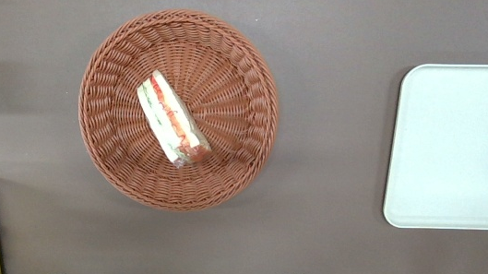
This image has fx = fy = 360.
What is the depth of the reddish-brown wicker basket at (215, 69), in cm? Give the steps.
Actual span ≈ 29.0 cm
Edge pixels: (178, 10), (178, 209)
Apparent span = 209 − 10 = 199 px
Depth = focal length × actual span / apparent span = 360 × 29.0 / 199 = 52.5 cm
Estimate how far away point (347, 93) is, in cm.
55.8
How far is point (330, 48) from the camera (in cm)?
54.3
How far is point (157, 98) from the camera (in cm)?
50.8
